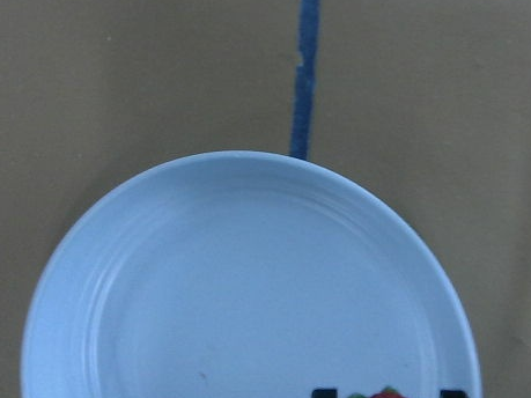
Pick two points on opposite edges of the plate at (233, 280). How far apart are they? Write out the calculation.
Real span ~ 18.0 cm
Opposite edges: (39, 281), (449, 281)
Apparent span = 449 - 39 = 410 px
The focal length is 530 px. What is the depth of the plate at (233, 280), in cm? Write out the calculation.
Distance from the camera = focal length * real span / apparent span = 530 * 18.0 / 410 = 23.3 cm
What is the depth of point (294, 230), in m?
0.25
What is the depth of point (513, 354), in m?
0.24
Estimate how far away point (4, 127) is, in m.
0.27
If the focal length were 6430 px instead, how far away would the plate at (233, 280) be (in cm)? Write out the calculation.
Distance from the camera = focal length * real span / apparent span = 6430 * 18.0 / 410 = 282.3 cm
